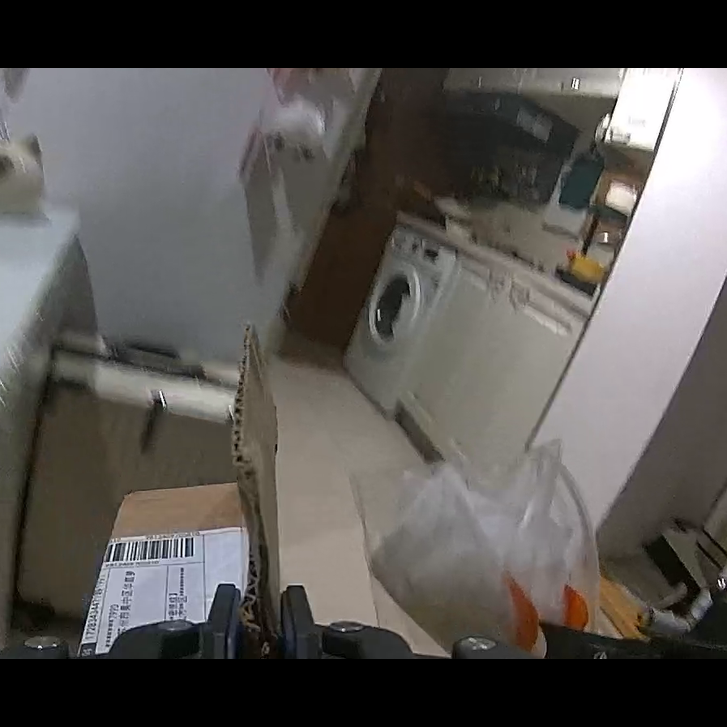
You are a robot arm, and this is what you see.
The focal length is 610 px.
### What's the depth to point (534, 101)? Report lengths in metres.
about 2.61 m

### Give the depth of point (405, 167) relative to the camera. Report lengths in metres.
about 3.24 m

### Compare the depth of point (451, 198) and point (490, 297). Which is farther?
point (451, 198)

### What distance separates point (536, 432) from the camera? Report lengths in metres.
about 1.94 m

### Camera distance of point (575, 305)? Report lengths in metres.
about 1.92 m

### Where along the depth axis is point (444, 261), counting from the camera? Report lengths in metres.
about 2.68 m

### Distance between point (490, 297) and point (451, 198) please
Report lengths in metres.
about 1.03 m

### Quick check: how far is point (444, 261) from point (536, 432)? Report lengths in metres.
about 1.01 m

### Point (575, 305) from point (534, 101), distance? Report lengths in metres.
about 1.26 m

